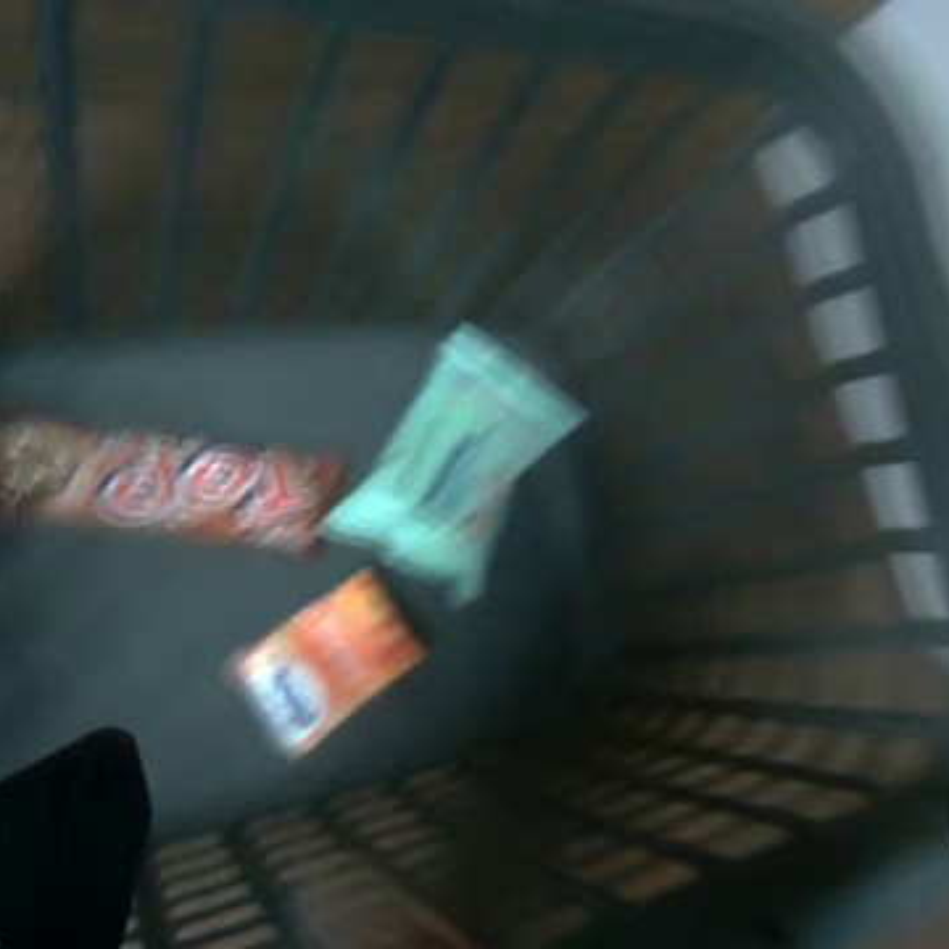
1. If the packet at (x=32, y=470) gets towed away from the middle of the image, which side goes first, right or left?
Left.
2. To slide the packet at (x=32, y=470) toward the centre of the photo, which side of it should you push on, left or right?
Left.
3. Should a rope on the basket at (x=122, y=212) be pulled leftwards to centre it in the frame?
No.
